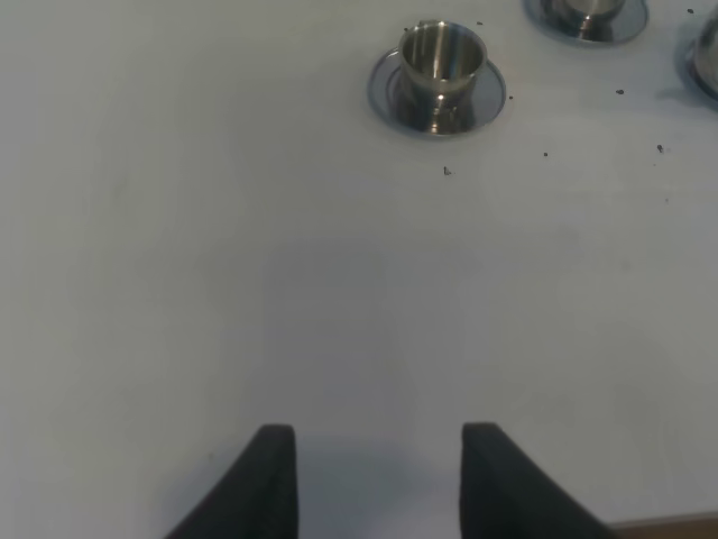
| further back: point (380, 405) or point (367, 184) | Point (367, 184). |
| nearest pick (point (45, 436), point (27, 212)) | Point (45, 436). |
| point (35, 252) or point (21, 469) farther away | Point (35, 252). |
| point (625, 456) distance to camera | 36.5 centimetres. |
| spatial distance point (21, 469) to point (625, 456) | 31.5 centimetres. |
